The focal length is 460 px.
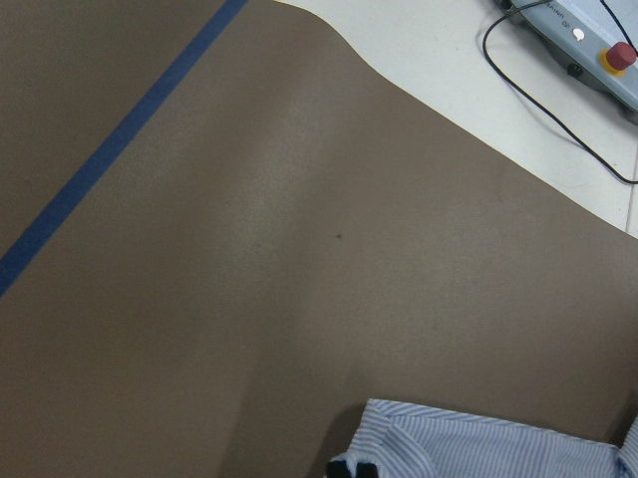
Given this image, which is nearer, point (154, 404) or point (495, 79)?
point (154, 404)

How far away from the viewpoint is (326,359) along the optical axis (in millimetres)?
225

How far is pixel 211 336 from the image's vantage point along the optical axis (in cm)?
21.1

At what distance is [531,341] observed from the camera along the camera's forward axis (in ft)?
0.876

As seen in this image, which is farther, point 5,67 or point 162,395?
point 5,67

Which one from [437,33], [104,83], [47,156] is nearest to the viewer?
[47,156]

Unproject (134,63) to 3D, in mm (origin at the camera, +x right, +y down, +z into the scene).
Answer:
(-98, -94, 244)

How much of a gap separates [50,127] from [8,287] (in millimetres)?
78

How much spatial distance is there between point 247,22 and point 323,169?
103 mm

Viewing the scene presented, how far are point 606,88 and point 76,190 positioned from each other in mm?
547

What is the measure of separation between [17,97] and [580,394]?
0.336 m

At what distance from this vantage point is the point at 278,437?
205 millimetres

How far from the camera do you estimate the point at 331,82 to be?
0.283m

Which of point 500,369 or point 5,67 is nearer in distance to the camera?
point 5,67

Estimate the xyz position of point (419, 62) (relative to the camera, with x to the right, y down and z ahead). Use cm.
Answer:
(9.9, -17.9, 46.1)

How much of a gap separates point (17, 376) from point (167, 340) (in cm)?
5.8

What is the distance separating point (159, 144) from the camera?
0.766ft

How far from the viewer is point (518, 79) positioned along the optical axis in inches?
19.77

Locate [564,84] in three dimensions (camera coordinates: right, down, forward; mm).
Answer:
(278, -179, 525)

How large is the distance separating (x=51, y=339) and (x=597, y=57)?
574 mm

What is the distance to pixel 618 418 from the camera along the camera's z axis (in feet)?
0.884

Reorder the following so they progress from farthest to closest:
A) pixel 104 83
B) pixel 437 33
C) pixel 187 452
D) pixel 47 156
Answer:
pixel 437 33
pixel 104 83
pixel 47 156
pixel 187 452

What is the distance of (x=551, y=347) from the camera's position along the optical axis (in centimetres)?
27.0
